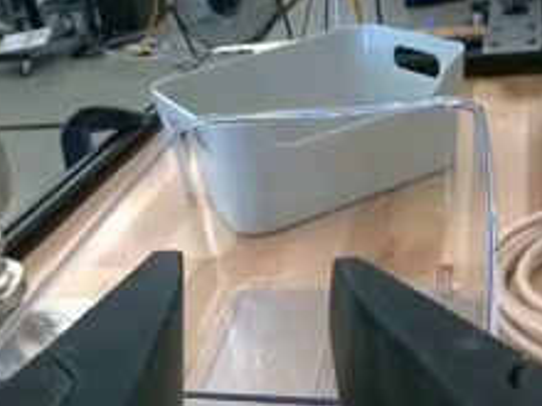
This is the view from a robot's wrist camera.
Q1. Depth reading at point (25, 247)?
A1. That's 58 cm.

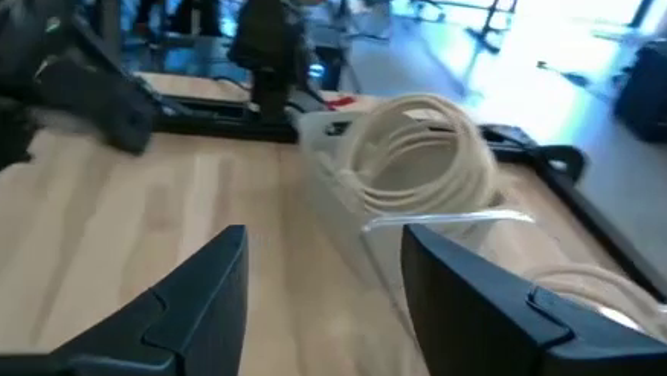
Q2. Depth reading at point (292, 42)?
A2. That's 56 cm.

